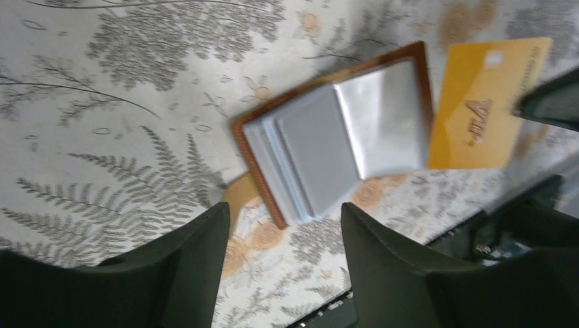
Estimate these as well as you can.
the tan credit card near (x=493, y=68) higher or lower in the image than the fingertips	higher
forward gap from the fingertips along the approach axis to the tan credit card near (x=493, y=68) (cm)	7.2
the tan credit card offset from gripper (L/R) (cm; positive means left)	-12.1
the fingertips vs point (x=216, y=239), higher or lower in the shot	higher
